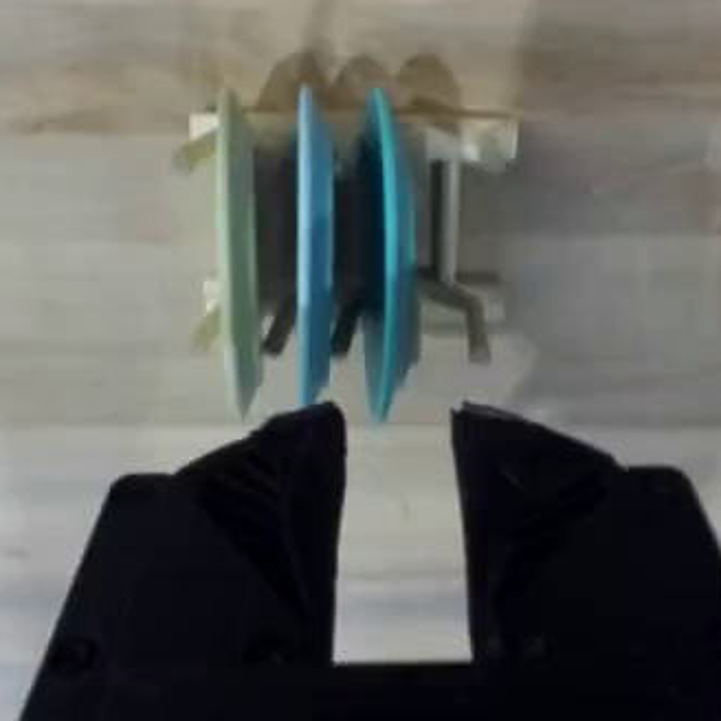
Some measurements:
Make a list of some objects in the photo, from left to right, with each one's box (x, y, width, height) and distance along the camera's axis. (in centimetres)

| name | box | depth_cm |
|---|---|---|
| light green plate | [215, 90, 49, 325] | 24.3 |
| light blue plate | [297, 86, 37, 318] | 23.5 |

